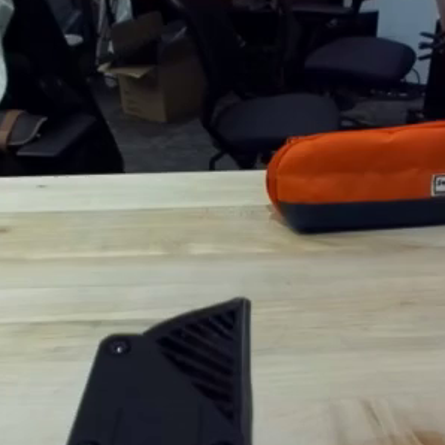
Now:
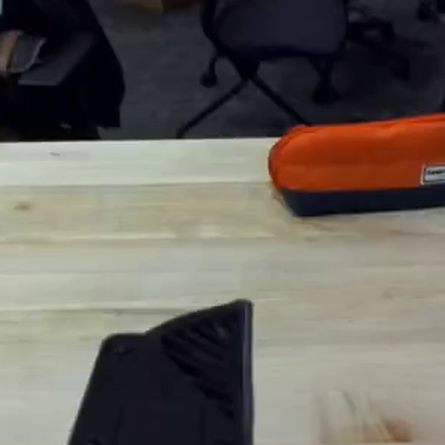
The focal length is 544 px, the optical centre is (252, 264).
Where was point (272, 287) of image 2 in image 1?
[274, 297]
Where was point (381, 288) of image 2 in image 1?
[398, 297]
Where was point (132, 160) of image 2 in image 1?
[122, 190]
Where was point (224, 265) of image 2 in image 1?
[219, 277]
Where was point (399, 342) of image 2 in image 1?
[424, 349]
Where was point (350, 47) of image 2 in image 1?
hidden
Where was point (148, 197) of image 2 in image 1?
[137, 220]
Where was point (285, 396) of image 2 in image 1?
[292, 407]
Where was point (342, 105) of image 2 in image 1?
hidden
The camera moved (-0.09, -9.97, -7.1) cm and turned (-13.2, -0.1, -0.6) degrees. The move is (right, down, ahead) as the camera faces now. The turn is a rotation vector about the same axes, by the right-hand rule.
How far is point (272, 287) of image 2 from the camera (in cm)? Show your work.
In image 1: (274, 297)
Lens distortion: small
With the camera's turn undone = (274, 297) rotated by (13.2, 0.1, 0.6) degrees = (276, 171)
Disparity in y = 171 - 287 = -116 px
Pixels from centre = 171 - 264 = -93 px
Depth = (focal length * move down - pixels from centre * move ahead) / disparity = (544 * (-9.97) - (-93) * (-7.1)) / (-116) = (-5423.68 - 660.3) / (-116) = -6083.98 / (-116) = 52.4 cm
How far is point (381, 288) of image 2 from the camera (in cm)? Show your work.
In image 1: (398, 297)
Lens distortion: small
With the camera's turn undone = (398, 297) rotated by (13.2, 0.1, 0.6) degrees = (401, 172)
Disparity in y = 172 - 288 = -116 px
Pixels from centre = 172 - 264 = -92 px
Depth = (focal length * move down - pixels from centre * move ahead) / disparity = (544 * (-9.97) - (-92) * (-7.1)) / (-116) = (-5423.68 - 653.2) / (-116) = -6076.88 / (-116) = 52.4 cm
